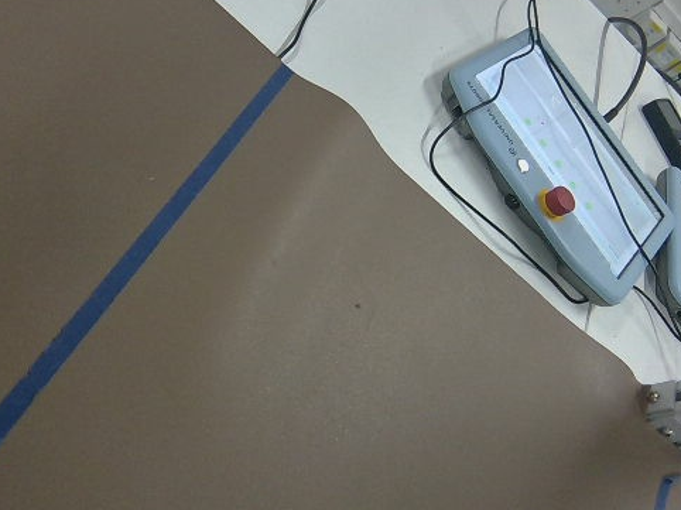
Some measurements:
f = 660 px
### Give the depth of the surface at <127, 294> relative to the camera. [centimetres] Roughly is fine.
32cm

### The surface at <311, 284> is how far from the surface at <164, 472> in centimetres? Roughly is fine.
13cm

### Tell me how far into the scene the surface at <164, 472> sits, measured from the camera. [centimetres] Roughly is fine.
30cm

